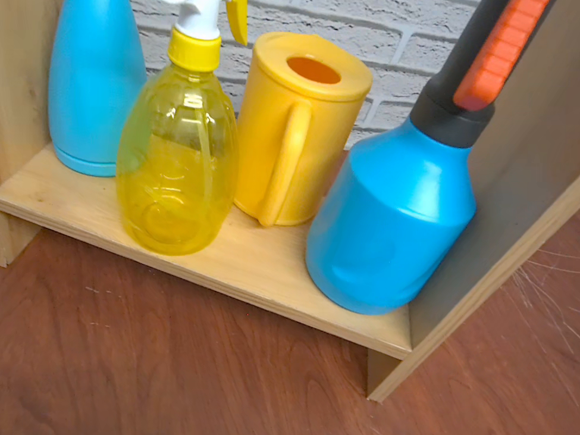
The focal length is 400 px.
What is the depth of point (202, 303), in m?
0.38
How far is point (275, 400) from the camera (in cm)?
33.2
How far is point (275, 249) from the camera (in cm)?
33.5
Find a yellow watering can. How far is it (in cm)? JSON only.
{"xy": [307, 83], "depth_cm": 27.4}
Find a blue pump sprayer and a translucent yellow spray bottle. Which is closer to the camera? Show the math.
Blue pump sprayer: at (97, 73), depth ≈ 29.3 cm
Translucent yellow spray bottle: at (176, 165), depth ≈ 25.8 cm
Comparison: 25.8 < 29.3
Closer: translucent yellow spray bottle
